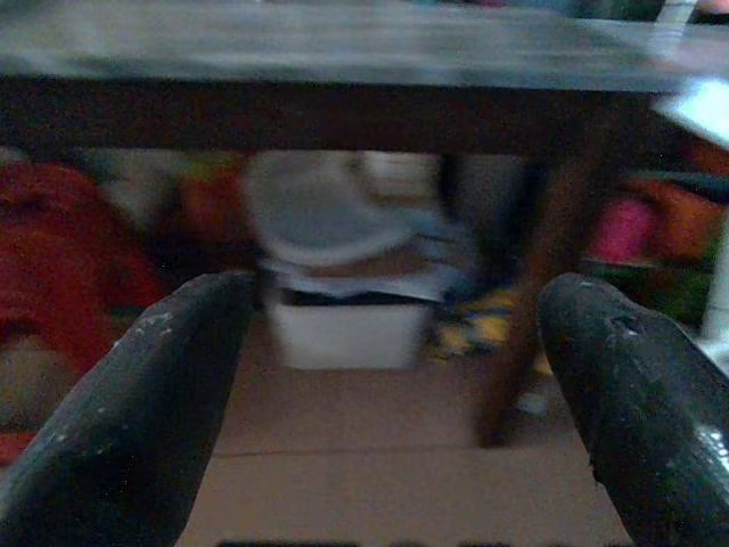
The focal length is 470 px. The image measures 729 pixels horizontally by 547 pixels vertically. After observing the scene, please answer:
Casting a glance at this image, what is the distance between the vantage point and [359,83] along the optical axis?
0.41 metres

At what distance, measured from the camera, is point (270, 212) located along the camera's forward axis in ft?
3.02

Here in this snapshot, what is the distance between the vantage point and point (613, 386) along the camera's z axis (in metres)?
0.07

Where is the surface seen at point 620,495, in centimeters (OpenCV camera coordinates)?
(3.9, 3.4, 7.2)

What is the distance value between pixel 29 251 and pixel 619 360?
66.5 centimetres

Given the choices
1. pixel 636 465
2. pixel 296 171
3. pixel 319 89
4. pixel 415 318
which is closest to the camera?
pixel 636 465

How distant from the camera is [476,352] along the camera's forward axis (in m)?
1.03

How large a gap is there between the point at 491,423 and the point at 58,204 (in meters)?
0.77

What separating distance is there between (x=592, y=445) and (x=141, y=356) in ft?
0.24

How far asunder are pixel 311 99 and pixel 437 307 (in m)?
0.56

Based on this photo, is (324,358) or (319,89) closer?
(319,89)

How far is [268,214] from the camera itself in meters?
0.92

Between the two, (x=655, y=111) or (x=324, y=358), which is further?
(x=324, y=358)

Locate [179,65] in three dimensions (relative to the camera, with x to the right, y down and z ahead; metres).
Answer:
(-0.161, -0.175, 0.384)

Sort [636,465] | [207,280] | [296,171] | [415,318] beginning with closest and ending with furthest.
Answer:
[636,465] → [207,280] → [415,318] → [296,171]

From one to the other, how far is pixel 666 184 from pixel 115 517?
1072 millimetres

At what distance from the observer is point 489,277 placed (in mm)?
974

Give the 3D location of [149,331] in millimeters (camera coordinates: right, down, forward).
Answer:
(-34, 9, 71)

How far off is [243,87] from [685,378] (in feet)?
1.38

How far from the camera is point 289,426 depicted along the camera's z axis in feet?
2.87

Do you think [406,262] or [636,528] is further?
[406,262]

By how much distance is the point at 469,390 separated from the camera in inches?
38.14

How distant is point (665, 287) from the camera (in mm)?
960
